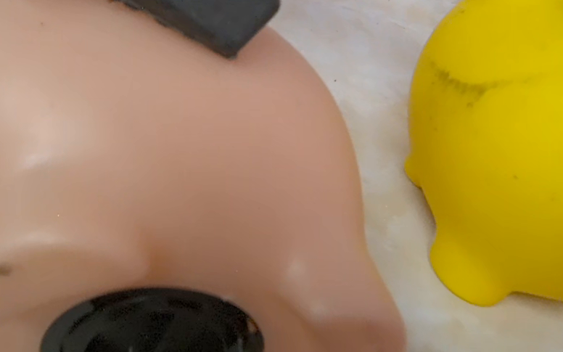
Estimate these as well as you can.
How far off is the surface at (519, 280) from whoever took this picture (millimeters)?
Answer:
193 mm.
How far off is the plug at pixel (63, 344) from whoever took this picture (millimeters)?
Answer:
83 mm.
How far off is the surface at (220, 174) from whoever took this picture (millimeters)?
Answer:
84 mm.
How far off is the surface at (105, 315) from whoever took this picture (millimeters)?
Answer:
80 mm.
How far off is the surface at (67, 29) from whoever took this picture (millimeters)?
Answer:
79 mm.
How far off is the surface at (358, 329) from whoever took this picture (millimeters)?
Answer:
94 mm.
